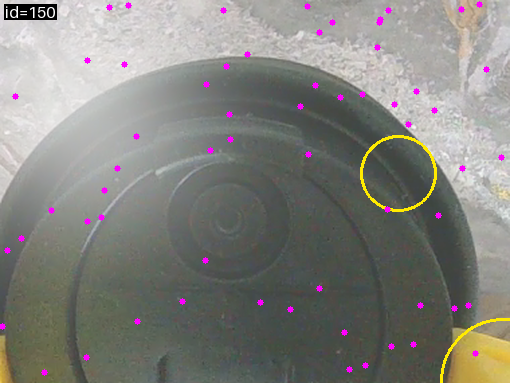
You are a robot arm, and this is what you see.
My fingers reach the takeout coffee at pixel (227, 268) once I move 0 mm to the left, 23 mm up and 4 mm back.
